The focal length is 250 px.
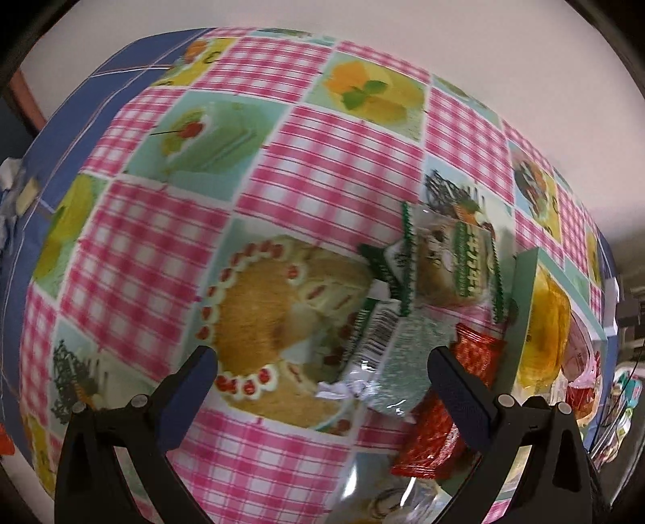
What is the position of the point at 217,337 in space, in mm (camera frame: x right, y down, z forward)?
(-63, 36, 137)

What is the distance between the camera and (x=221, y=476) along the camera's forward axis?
11.5 cm

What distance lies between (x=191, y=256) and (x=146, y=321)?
5.4 centimetres

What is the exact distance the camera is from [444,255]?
0.119 meters

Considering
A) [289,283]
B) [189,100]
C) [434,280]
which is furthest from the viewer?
[189,100]

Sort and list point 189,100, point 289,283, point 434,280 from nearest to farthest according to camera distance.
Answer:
point 434,280
point 289,283
point 189,100

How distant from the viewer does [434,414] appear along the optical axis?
137 mm

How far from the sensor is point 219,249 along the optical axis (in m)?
0.149

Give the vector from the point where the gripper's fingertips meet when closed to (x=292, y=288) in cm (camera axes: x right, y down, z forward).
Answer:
(-1.8, -2.7, 2.1)

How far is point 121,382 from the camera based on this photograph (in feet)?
0.380

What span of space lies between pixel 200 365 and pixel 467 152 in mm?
290

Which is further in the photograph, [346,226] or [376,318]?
[346,226]

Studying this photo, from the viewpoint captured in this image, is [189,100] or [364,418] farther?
[189,100]

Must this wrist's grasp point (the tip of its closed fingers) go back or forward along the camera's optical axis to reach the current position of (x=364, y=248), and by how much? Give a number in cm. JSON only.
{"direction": "forward", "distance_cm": 2.3}

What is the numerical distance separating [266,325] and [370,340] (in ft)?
0.205

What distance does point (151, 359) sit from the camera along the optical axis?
12.5 cm

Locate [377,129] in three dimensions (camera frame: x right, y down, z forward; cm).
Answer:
(5.0, -13.3, 19.2)

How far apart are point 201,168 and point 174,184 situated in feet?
0.080

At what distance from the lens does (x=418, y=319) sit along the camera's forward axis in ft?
0.409

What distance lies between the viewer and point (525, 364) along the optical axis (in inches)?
5.34

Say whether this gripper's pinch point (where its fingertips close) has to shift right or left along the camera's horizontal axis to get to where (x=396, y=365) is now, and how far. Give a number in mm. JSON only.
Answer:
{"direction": "right", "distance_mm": 40}

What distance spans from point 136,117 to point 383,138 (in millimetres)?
250

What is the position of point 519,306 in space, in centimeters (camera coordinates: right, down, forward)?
(16.9, 2.6, 16.1)

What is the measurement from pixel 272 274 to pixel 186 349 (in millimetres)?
73

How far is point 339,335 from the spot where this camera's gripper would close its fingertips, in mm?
23

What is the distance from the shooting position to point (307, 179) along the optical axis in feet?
0.557

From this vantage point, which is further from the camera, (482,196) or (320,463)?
(482,196)
